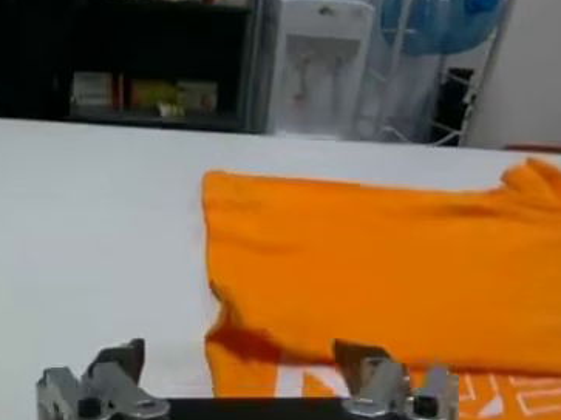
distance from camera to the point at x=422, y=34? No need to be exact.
168 centimetres.
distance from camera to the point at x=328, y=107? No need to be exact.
174 centimetres.
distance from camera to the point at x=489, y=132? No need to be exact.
231 centimetres.
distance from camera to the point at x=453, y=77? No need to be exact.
203 centimetres.
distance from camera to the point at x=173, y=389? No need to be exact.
25 centimetres.
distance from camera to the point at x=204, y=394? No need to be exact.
26 centimetres.
